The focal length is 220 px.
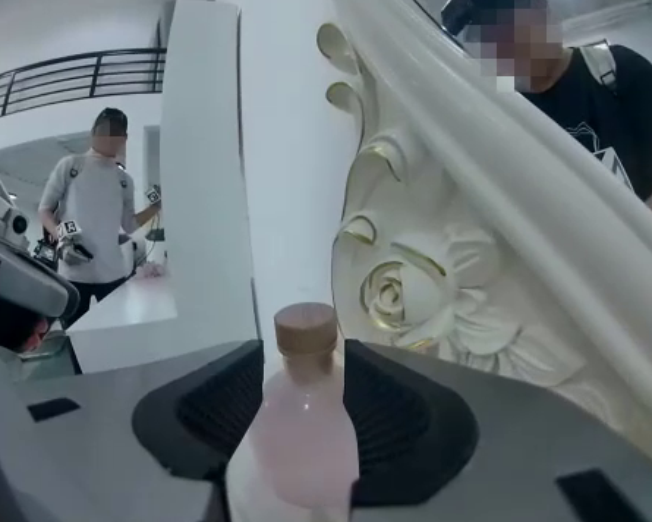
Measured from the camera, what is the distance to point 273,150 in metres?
0.393

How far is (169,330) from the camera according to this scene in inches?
22.50

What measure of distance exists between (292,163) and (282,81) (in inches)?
6.42

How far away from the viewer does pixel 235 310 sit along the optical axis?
0.668m

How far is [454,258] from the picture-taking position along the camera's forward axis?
110 millimetres

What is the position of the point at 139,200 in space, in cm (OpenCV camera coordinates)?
(-212.1, -65.4, 196.6)

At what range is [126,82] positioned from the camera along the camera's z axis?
1.680 meters

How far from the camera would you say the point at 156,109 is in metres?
1.879

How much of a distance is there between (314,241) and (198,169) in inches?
19.17

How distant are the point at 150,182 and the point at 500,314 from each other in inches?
122.30

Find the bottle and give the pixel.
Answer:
(304, 425)

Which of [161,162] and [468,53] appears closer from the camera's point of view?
[468,53]

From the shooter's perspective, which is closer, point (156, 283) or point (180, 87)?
point (180, 87)

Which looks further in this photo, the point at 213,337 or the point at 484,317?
the point at 213,337

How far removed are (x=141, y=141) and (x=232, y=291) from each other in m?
2.670

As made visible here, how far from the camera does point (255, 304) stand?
0.700m

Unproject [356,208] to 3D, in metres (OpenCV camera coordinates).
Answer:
(0.025, -0.041, 0.173)

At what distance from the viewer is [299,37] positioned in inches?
9.41
